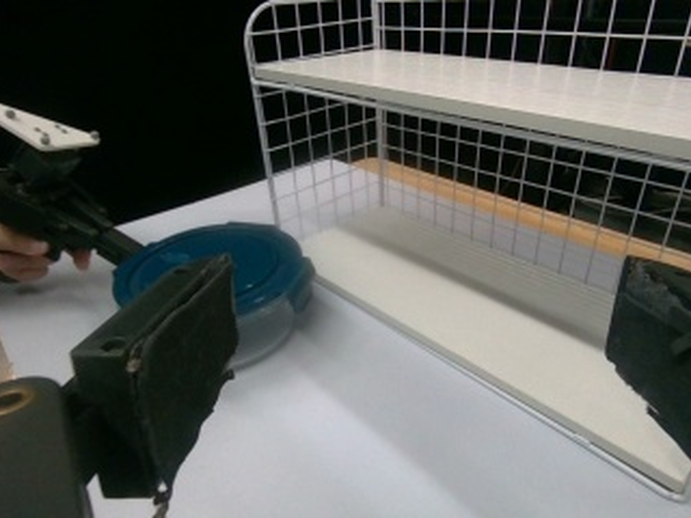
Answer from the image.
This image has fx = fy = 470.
From the lens, the container near (x=251, y=255) is about forty-one centimetres away.
Looking at the surface at (x=465, y=197) and the surface at (x=573, y=402), the one further back is the surface at (x=465, y=197).
Between the surface at (x=132, y=83) and the surface at (x=549, y=292), the lens is nearest to the surface at (x=549, y=292).
The surface at (x=597, y=294) appears at a camera distance of forty centimetres.
